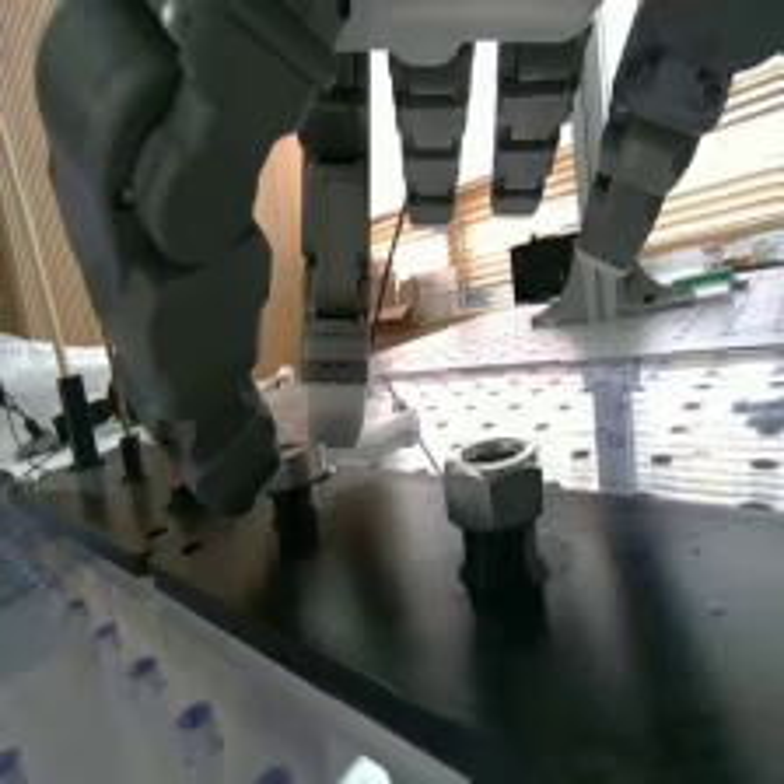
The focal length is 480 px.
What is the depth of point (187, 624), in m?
0.118
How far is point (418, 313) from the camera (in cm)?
316.7
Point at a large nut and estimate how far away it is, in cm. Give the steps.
Position in the image: (495, 484)
Endpoints: (446, 484), (540, 484)
Span in pixels = 540 − 446 = 94 px
Actual span ≈ 1.8 cm
Depth = focal length × actual span ÷ span in pixels = 480 × 1.8 ÷ 94 = 9.2 cm
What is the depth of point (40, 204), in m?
2.083
